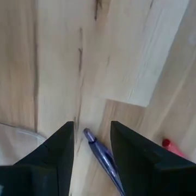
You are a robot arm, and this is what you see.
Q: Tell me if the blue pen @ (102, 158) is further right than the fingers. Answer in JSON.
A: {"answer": true}
